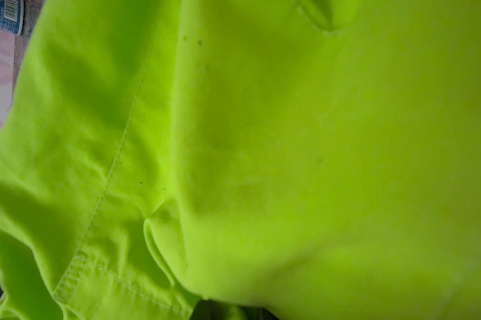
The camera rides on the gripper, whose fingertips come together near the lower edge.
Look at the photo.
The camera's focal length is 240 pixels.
offset to the lime green shorts near (152, 129), gripper frame (cm):
3.4 to the left; 6.0 up; 3.3 forward
